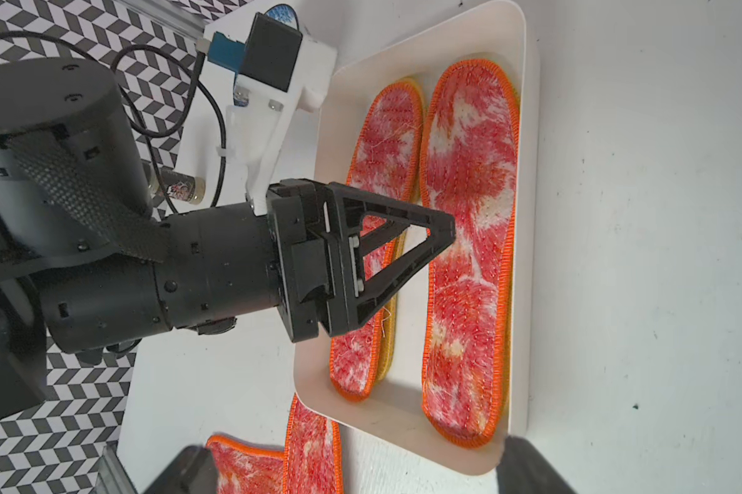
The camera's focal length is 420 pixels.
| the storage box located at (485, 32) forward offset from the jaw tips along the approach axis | 10 in |
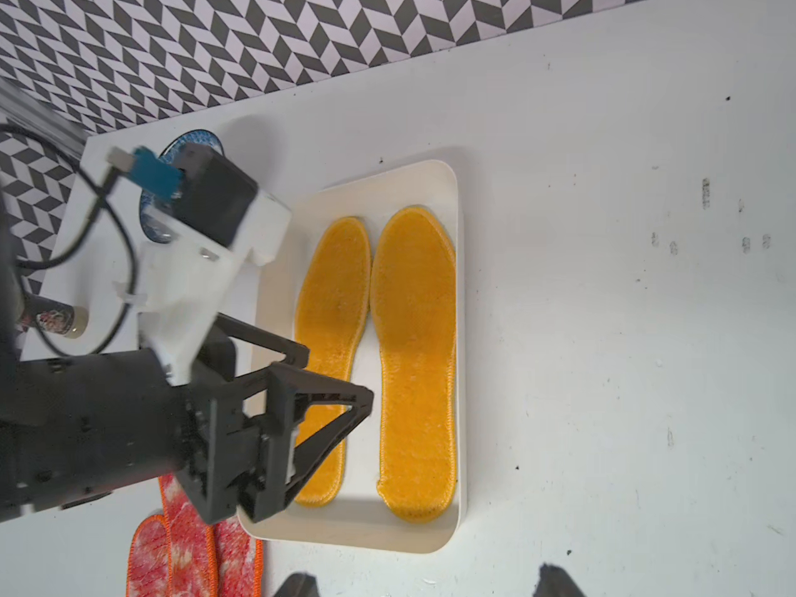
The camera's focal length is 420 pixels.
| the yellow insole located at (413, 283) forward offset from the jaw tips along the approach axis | 10 in |
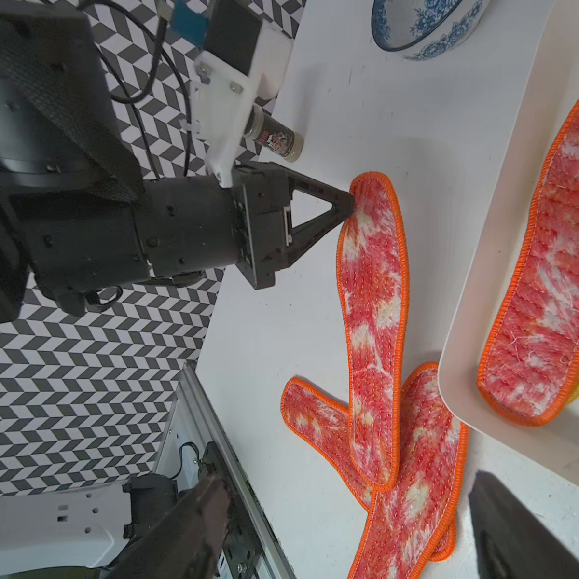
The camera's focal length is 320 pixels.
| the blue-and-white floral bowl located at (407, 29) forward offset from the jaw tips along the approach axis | 13 in |
